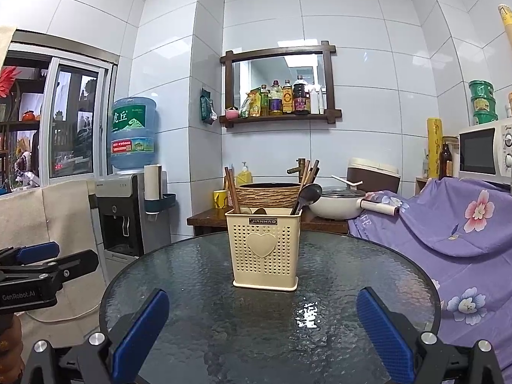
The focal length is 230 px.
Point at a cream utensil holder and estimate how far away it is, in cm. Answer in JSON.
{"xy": [265, 242], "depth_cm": 44.2}
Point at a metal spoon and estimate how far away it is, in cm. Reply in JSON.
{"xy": [311, 193], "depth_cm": 44.6}
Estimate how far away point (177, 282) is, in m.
0.500
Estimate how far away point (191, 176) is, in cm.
121.3
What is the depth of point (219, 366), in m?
0.261
